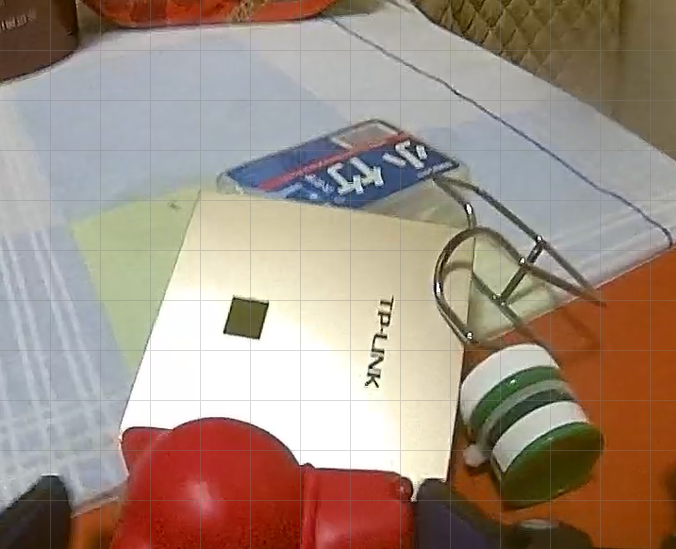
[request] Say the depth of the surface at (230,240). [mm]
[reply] 213
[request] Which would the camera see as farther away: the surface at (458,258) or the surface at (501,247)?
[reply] surface at (501,247)
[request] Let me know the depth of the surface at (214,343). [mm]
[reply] 194
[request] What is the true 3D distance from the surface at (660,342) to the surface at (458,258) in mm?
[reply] 89
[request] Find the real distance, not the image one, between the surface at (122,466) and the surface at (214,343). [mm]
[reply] 43
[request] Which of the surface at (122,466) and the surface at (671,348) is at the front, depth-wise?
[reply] surface at (122,466)
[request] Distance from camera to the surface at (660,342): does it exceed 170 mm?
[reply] yes
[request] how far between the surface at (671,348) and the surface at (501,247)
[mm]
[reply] 77
